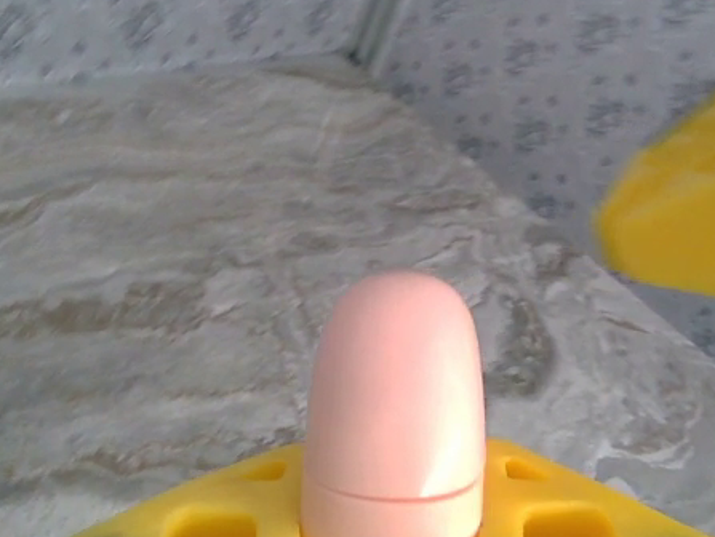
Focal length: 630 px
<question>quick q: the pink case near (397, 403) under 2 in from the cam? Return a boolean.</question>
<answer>false</answer>
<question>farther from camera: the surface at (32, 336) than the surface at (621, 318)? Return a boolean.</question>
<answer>false</answer>
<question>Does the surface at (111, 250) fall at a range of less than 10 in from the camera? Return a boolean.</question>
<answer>false</answer>
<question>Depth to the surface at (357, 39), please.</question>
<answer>It's 30.5 in away.</answer>
